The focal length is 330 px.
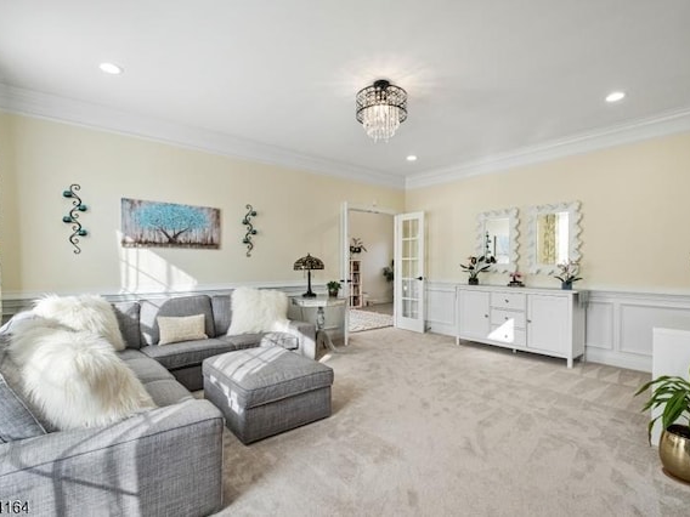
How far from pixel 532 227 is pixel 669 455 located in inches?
125

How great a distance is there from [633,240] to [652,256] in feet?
0.81

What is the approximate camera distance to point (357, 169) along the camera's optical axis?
218 inches

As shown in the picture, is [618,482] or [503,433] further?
[503,433]

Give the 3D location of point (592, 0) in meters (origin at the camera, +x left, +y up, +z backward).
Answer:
(-1.45, 1.51, -1.89)

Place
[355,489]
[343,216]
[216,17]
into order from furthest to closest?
[343,216]
[216,17]
[355,489]

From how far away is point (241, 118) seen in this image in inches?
144

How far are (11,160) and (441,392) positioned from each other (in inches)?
178

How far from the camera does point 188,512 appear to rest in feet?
5.11

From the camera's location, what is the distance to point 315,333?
3860 mm

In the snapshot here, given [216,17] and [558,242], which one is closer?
[216,17]

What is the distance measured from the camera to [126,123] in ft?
11.8

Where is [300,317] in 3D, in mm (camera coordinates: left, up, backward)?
(598, -802, -4498)

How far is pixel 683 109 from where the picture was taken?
10.7 feet

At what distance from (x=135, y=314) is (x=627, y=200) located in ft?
18.1

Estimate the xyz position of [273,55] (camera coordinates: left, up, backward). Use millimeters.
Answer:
(533, 1534, -2498)

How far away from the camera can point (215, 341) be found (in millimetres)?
3333

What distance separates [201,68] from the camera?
2.71 meters

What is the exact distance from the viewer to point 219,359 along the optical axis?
2.73 meters

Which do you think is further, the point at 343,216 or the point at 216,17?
the point at 343,216

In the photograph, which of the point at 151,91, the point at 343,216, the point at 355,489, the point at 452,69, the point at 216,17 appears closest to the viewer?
the point at 355,489

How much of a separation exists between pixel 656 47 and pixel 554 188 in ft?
7.12

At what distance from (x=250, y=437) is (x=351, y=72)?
2863 millimetres
